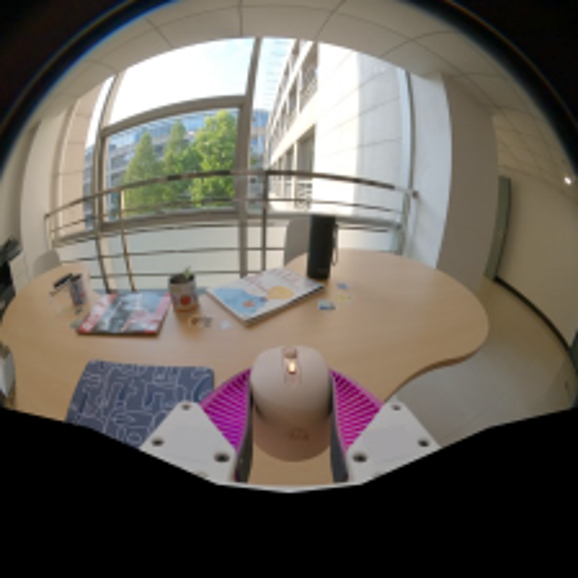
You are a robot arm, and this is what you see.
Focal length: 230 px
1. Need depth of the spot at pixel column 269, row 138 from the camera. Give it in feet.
5.7 feet
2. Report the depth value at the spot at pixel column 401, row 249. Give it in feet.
6.9 feet
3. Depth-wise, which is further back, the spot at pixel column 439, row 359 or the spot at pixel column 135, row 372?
The spot at pixel column 439, row 359
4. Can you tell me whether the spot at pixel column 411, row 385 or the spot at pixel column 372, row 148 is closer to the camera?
The spot at pixel column 411, row 385
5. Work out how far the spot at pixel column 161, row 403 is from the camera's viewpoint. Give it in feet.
0.9 feet
